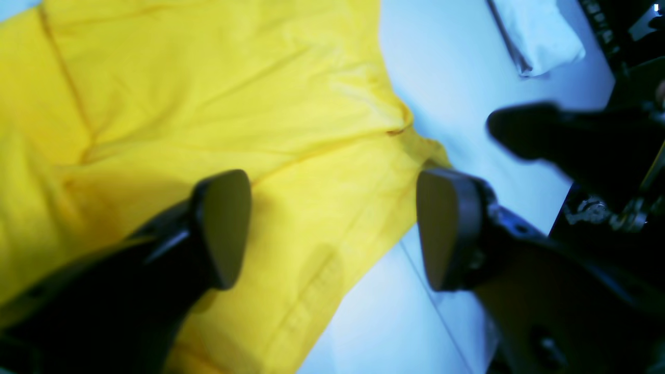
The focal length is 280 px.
Q: How far is pixel (x=367, y=292) from where the picture was taken? [cm] No need to be exact. Format: JSON
A: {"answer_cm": 20}
Q: Estimate, in the real 3D scene, the distance from pixel (x=50, y=32) to pixel (x=225, y=70). [cm] No need to be exact. Format: JSON
A: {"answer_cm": 8}
Q: Which is farther away in this picture, pixel (x=170, y=132) or pixel (x=225, y=70)? Format: JSON
A: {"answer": "pixel (x=225, y=70)"}
Q: What is the depth value of pixel (x=319, y=286)? [cm] No need to be exact. Format: JSON
A: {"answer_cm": 18}
Q: Estimate how far from the lens pixel (x=50, y=32) is. [cm] No need to be exact. Format: JSON
A: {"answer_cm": 13}
